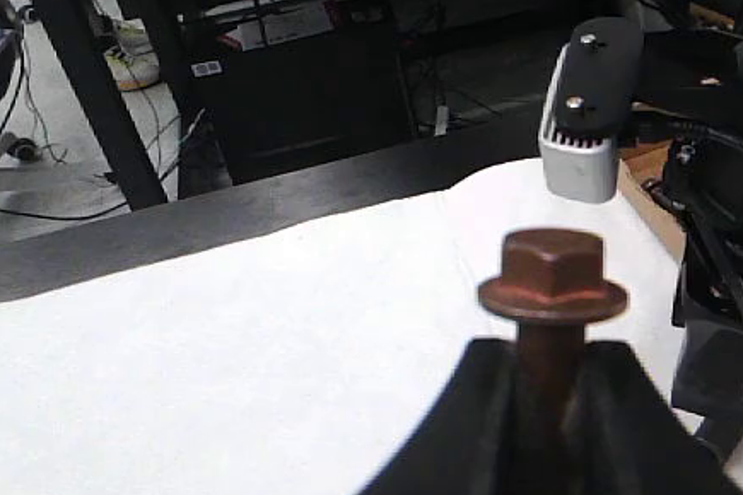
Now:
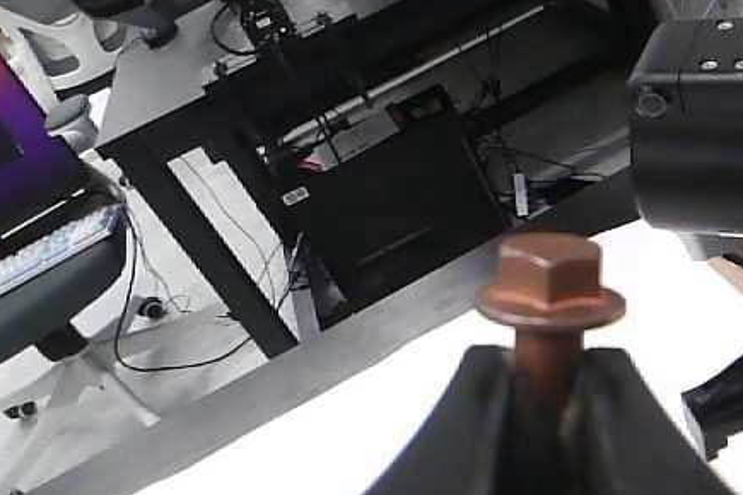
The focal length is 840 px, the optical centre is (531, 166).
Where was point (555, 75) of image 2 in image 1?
[503, 20]
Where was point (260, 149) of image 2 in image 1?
[180, 16]
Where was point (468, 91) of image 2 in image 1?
[413, 12]
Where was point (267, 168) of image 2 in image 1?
[182, 36]
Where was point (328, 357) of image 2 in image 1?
[212, 219]
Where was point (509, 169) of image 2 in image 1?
[435, 101]
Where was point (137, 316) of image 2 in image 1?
[6, 154]
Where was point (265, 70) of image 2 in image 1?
out of view
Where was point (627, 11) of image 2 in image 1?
out of view
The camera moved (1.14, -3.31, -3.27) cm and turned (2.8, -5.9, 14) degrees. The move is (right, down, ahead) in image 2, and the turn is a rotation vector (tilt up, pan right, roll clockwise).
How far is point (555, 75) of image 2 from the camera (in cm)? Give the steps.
Match in image 1: (503, 20)
Lens distortion: small
Without the rotation = (503, 20) rotated by (-2.8, 5.9, -14) degrees = (559, 62)
Shift in y = 62 - 75 = -13 px
Pixels from centre = 62 - 166 = -104 px
Depth = (focal length · move down - pixels from centre · move ahead) / shift = (840 · (-3.31) - (-104) · (-3.27)) / (-13) = (-2780.4 - 340.08) / (-13) = -3120.48 / (-13) = 240.0 cm
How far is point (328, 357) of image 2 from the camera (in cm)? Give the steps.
Match in image 1: (212, 219)
Lens distortion: small
Without the rotation = (212, 219) rotated by (-2.8, 5.9, -14) degrees = (331, 321)
Shift in y = 321 - 357 = -36 px
Pixels from centre = 321 - 166 = 155 px
Depth = (focal length · move down - pixels from centre · move ahead) / shift = (840 · (-3.31) - 155 · (-3.27)) / (-36) = (-2780.4 - (-506.85)) / (-36) = -2273.55 / (-36) = 63.2 cm
